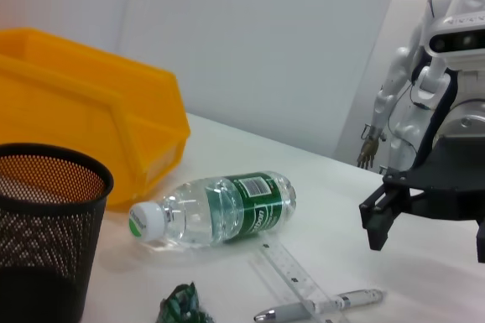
Planning a pinch grasp on the bottle cap: how wide is it? 29 mm
